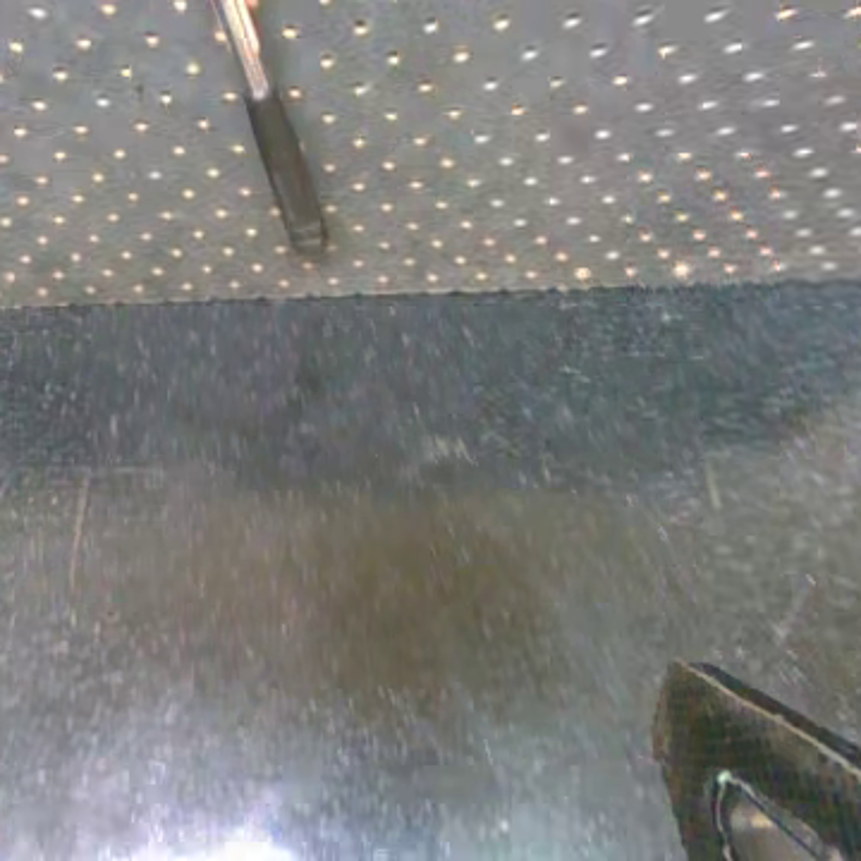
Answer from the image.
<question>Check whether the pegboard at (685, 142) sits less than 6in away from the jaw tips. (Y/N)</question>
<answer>N</answer>
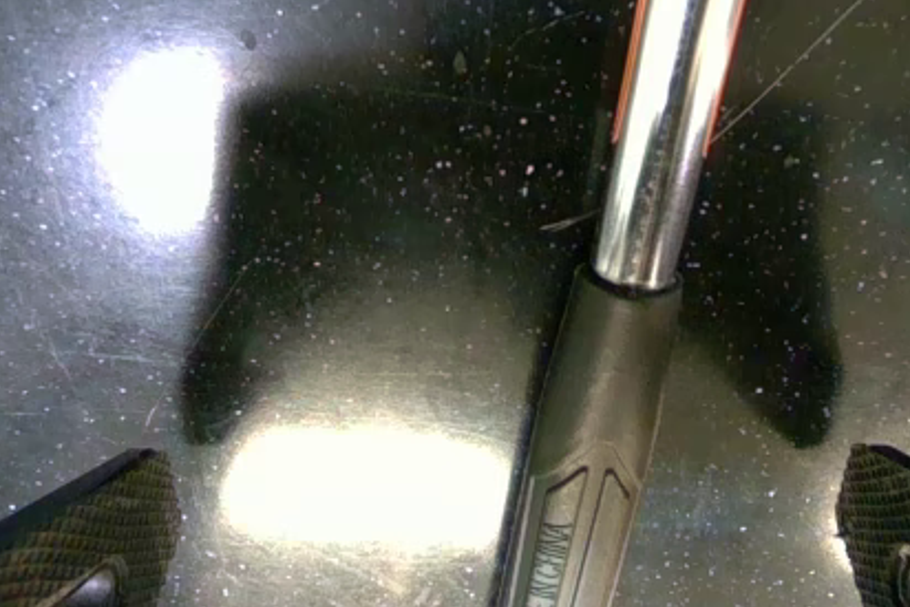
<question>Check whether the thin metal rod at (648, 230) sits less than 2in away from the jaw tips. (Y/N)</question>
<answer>Y</answer>
